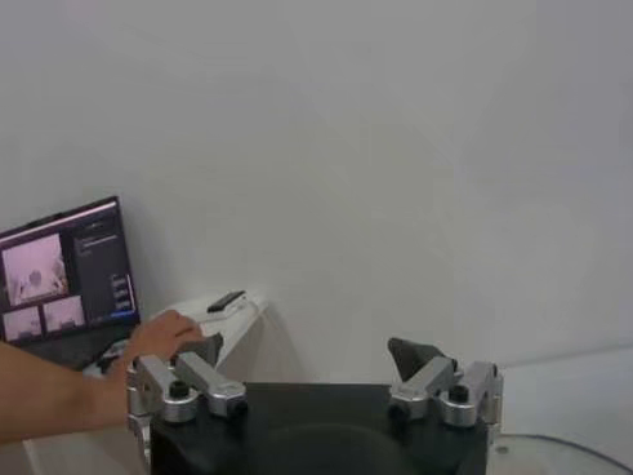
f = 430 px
How far off is the point at <342, 343> from the point at <270, 289>, in cm? Leave out the unit.
Answer:
15.7
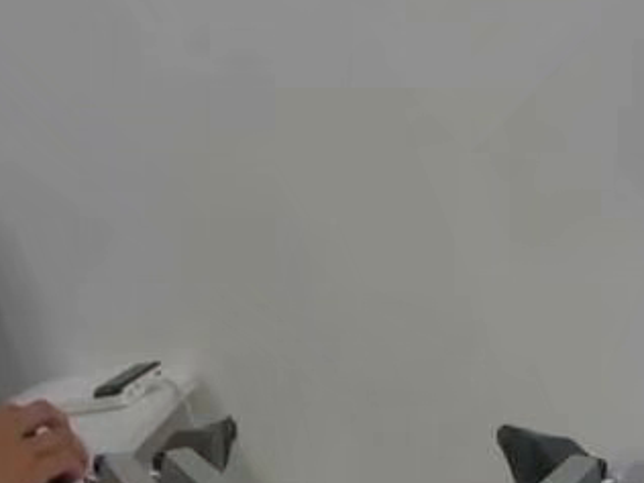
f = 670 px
How far off is the point at <447, 115> from the point at <418, 251>, in cm? Leave out the unit.
Answer:
13.8
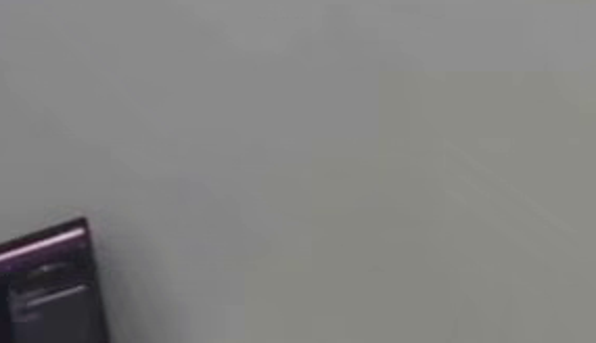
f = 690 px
How far off is the point at <88, 298> from the point at <82, 159>, in cm? Leave out the unit.
Answer:
15.2
